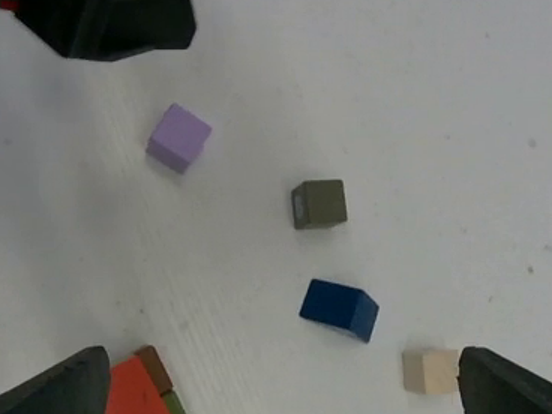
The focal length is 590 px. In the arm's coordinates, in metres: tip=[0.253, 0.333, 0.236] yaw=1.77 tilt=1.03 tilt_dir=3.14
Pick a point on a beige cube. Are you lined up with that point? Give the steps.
Beige cube: at (429, 369)
Going straight down, the gripper lands at: (169, 346)
Gap right in the picture ≈ 0.177 m
Gap up in the picture ≈ -0.016 m
Picture right, in the arm's axes = (cos(yaw), sin(yaw)) = (cos(1.77), sin(1.77)) = (-0.198, 0.980)
Picture up, in the arm's axes = (-sin(yaw), cos(yaw)) = (-0.980, -0.198)
Move = gap right * picture right + gap up * picture up = 0.177 * (-0.198, 0.980) + (-0.016) * (-0.980, -0.198) = (-0.019, 0.177) m
Target = tip + move = (0.253, 0.333) + (-0.019, 0.177) = (0.234, 0.510) m
Length of the move = sqrt((-0.019)^2 + 0.177^2) = 0.178 m
Lined up (within 0.02 m)? 0.178 >= 0.02, so no
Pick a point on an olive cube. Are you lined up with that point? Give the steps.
Olive cube: at (317, 203)
Going straight down, the gripper lands at: (169, 346)
Gap right in the picture ≈ 0.093 m
Gap up in the picture ≈ 0.097 m
Picture right, in the arm's axes = (cos(yaw), sin(yaw)) = (cos(1.77), sin(1.77)) = (-0.198, 0.980)
Picture up, in the arm's axes = (-sin(yaw), cos(yaw)) = (-0.980, -0.198)
Move = gap right * picture right + gap up * picture up = 0.093 * (-0.198, 0.980) + 0.097 * (-0.980, -0.198) = (-0.113, 0.072) m
Target = tip + move = (0.253, 0.333) + (-0.113, 0.072) = (0.140, 0.405) m
Length of the move = sqrt((-0.113)^2 + 0.072^2) = 0.134 m
Lined up (within 0.02 m)? 0.134 >= 0.02, so no
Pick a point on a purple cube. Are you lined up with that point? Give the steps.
Purple cube: at (180, 137)
Going straight down, the gripper lands at: (169, 346)
Gap right in the picture ≈ 0.000 m
Gap up in the picture ≈ 0.132 m
Picture right, in the arm's axes = (cos(yaw), sin(yaw)) = (cos(1.77), sin(1.77)) = (-0.198, 0.980)
Picture up, in the arm's axes = (-sin(yaw), cos(yaw)) = (-0.980, -0.198)
Move = gap right * picture right + gap up * picture up = 0.000 * (-0.198, 0.980) + 0.132 * (-0.980, -0.198) = (-0.129, -0.026) m
Target = tip + move = (0.253, 0.333) + (-0.129, -0.026) = (0.124, 0.307) m
Length of the move = sqrt((-0.129)^2 + (-0.026)^2) = 0.132 m
Lined up (within 0.02 m)? 0.132 >= 0.02, so no
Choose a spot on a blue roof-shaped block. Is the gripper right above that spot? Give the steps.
Blue roof-shaped block: at (339, 308)
Going straight down, the gripper lands at: (169, 346)
Gap right in the picture ≈ 0.112 m
Gap up in the picture ≈ 0.026 m
Picture right, in the arm's axes = (cos(yaw), sin(yaw)) = (cos(1.77), sin(1.77)) = (-0.198, 0.980)
Picture up, in the arm's axes = (-sin(yaw), cos(yaw)) = (-0.980, -0.198)
Move = gap right * picture right + gap up * picture up = 0.112 * (-0.198, 0.980) + 0.026 * (-0.980, -0.198) = (-0.048, 0.105) m
Target = tip + move = (0.253, 0.333) + (-0.048, 0.105) = (0.205, 0.438) m
Length of the move = sqrt((-0.048)^2 + 0.105^2) = 0.115 m
Lined up (within 0.02 m)? 0.115 >= 0.02, so no
